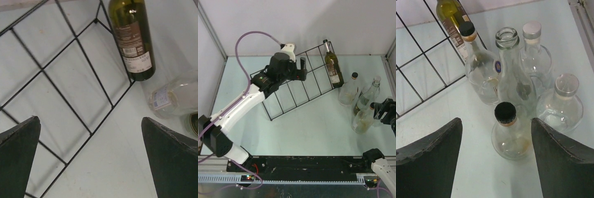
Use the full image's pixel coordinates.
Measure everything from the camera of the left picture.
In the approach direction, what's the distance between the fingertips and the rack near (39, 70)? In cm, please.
25.8 cm.
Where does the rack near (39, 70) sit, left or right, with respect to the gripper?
Left.
